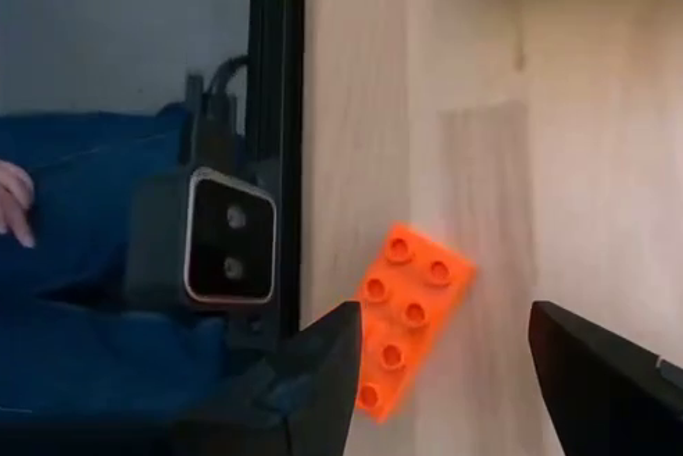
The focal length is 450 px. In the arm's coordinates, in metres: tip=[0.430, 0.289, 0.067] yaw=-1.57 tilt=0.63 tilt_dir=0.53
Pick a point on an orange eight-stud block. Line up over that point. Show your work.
Orange eight-stud block: at (410, 317)
Spot straight below the gripper: (497, 324)
Error right in the image: about -0.027 m
Error up in the image: about 0.002 m
Image right, in the arm's axes = (cos(yaw), sin(yaw)) = (cos(-1.57), sin(-1.57)) = (0.001, -1.000)
Image up, in the arm's axes = (-sin(yaw), cos(yaw)) = (1.000, 0.001)
Move = error right * image right + error up * image up = -0.027 * (0.001, -1.000) + 0.002 * (1.000, 0.001) = (0.002, 0.027) m
New position = tip + move = (0.430, 0.289) + (0.002, 0.027) = (0.432, 0.316) m
Length of the move = sqrt(0.002^2 + 0.027^2) = 0.027 m
Lined up already (within 0.02 m)? 0.027 >= 0.02, so no
